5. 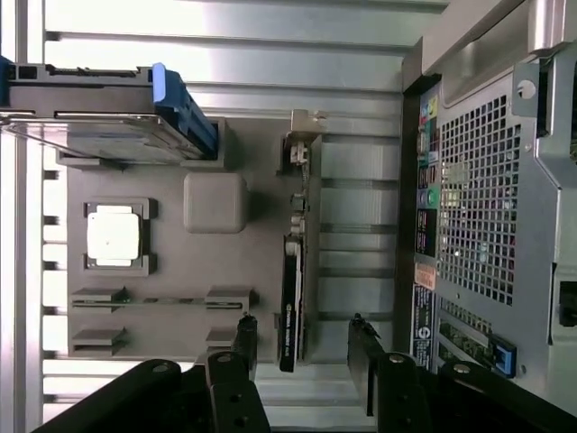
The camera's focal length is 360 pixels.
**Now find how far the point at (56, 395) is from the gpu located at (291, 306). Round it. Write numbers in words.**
twenty-five centimetres

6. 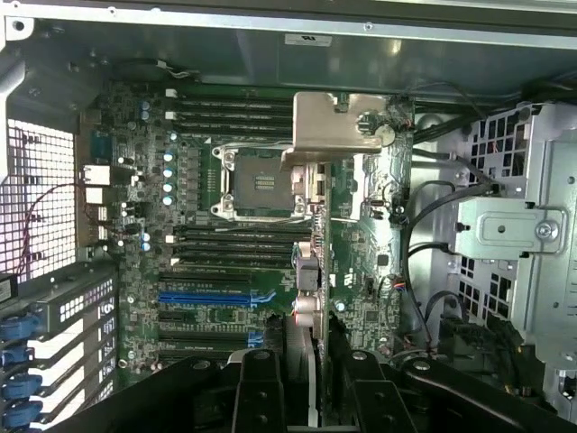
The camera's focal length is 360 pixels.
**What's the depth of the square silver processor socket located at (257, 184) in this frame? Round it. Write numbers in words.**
thirty-four centimetres

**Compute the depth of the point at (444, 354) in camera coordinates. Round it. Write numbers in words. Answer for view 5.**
twenty-nine centimetres

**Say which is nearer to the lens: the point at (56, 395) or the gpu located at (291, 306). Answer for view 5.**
the gpu located at (291, 306)

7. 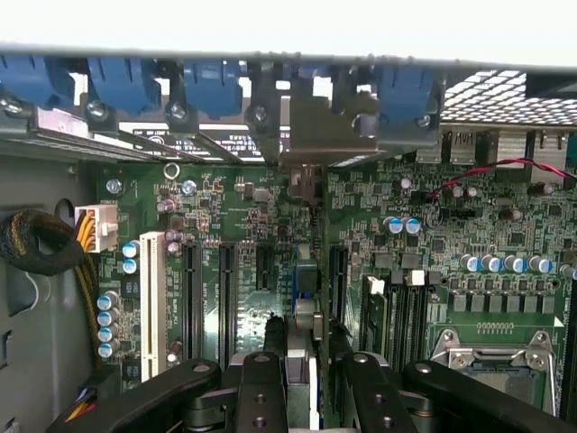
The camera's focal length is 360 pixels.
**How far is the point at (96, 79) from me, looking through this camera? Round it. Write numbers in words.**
seven centimetres

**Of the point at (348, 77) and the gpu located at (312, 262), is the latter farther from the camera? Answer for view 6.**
no

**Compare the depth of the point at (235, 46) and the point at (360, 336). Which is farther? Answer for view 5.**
the point at (235, 46)

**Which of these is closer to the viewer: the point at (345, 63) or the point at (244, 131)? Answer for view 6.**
the point at (345, 63)

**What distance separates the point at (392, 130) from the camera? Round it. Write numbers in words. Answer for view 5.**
thirty-two centimetres

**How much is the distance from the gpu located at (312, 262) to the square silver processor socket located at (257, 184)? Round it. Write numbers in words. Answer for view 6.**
twenty-two centimetres

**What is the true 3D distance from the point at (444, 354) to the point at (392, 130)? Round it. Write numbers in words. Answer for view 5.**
nineteen centimetres

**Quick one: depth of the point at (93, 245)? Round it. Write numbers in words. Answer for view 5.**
twenty-nine centimetres

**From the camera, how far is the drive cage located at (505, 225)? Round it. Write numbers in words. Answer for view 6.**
twenty-seven centimetres

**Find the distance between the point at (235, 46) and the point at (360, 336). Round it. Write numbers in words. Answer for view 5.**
twenty-eight centimetres

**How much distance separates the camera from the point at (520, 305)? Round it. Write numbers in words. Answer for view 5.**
seventeen centimetres

